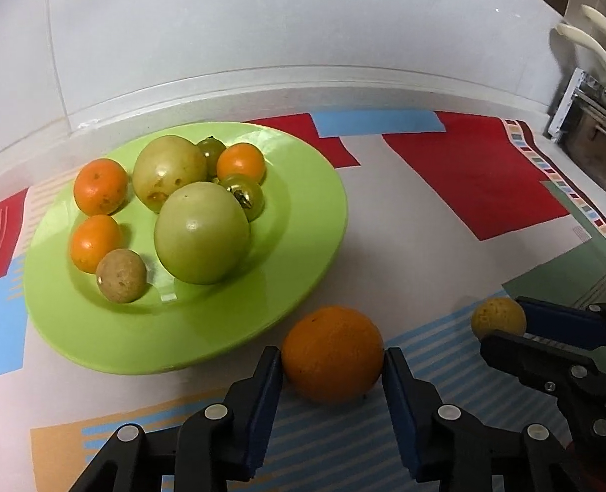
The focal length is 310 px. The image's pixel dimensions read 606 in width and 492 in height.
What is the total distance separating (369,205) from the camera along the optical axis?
0.689ft

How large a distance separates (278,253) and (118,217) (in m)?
0.121

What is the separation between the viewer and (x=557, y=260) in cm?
18.7

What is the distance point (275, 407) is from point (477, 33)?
43.7cm

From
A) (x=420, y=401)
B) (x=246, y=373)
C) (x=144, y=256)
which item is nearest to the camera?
(x=420, y=401)

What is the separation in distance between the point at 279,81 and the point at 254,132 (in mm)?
74

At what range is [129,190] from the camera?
0.201 meters

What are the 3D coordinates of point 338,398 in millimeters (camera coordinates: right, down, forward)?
(12, 54, 99)

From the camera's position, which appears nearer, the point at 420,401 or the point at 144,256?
the point at 420,401

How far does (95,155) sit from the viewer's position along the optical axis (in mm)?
231

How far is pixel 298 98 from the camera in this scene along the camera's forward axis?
27.3 centimetres

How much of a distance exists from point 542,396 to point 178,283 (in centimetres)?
21.0

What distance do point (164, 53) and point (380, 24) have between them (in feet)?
0.686

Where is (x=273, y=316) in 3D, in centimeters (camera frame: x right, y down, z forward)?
(-1.3, 3.0, 12.7)

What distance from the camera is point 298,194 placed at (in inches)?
7.60

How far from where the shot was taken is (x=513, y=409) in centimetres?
11.0

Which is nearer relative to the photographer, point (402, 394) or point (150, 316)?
point (402, 394)

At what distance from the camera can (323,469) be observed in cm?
9.7

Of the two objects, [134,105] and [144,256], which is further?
[134,105]

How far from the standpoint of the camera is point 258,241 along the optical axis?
0.574 ft

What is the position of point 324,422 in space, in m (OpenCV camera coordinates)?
(0.008, 0.073, 0.111)

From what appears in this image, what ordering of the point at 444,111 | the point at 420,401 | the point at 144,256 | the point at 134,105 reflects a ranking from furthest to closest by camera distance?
1. the point at 444,111
2. the point at 134,105
3. the point at 144,256
4. the point at 420,401

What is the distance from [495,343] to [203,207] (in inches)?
5.56
